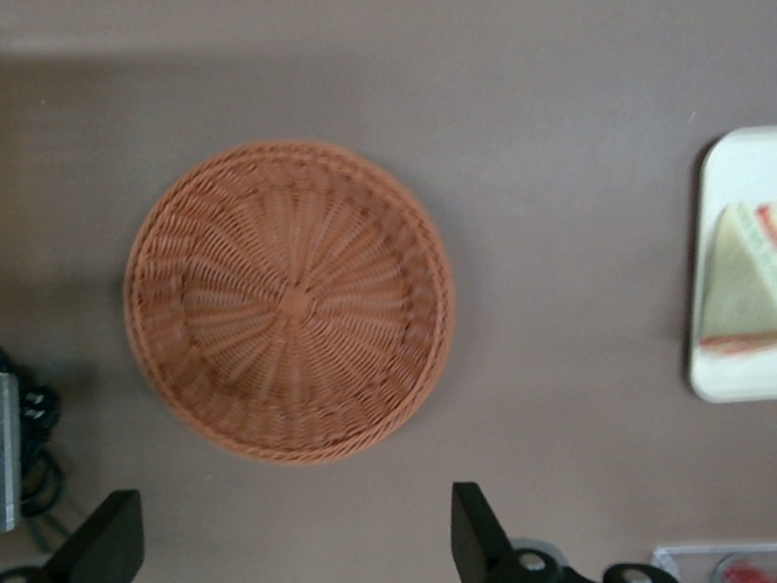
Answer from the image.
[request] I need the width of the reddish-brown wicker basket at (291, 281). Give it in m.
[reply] Best guess: 0.292 m.
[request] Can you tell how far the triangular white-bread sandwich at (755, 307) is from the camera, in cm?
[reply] Estimated at 47.5 cm.
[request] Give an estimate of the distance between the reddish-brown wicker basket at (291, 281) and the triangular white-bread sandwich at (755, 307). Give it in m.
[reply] Close to 0.428 m.
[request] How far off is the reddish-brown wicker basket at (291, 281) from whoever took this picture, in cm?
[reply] Depth: 51.4 cm.
